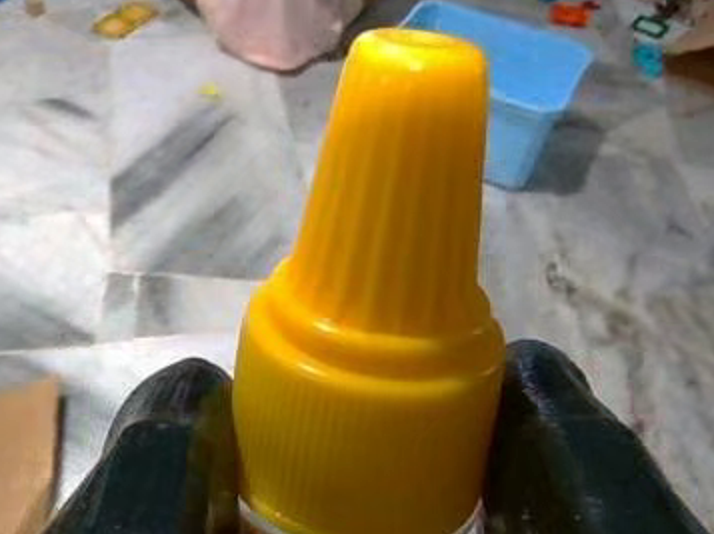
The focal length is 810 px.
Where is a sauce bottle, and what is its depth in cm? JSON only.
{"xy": [373, 341], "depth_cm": 7.0}
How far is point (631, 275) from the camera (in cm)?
122.4
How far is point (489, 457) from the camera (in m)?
0.084
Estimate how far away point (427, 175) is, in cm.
6.6
